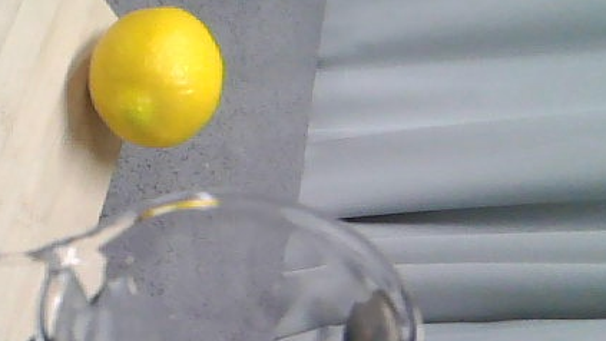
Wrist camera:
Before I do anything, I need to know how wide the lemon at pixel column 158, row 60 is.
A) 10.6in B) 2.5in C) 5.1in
B
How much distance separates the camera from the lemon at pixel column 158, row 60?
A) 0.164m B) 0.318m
B
